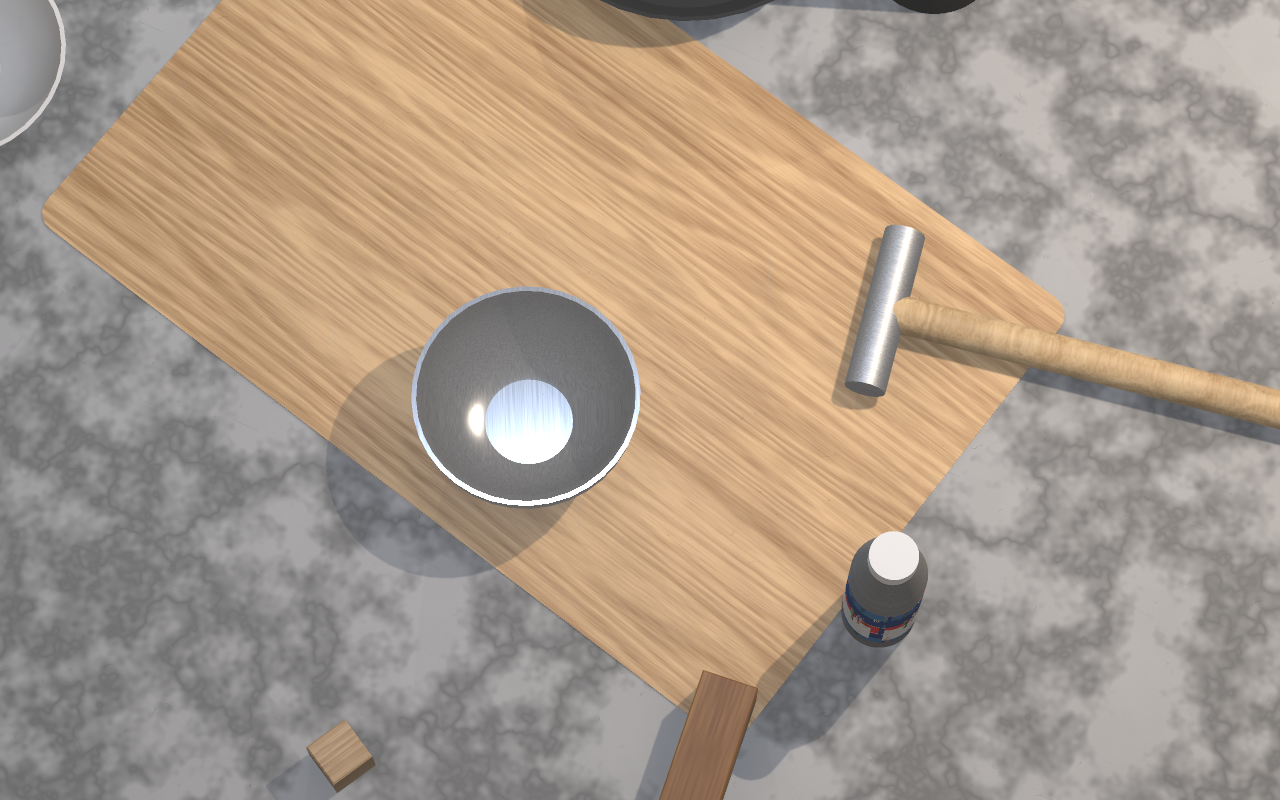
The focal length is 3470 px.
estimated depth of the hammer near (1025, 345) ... 2.23 metres
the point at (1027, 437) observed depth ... 2.24 metres
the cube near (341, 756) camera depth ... 2.15 metres
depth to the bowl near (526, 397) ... 2.24 metres
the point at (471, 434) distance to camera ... 2.23 metres
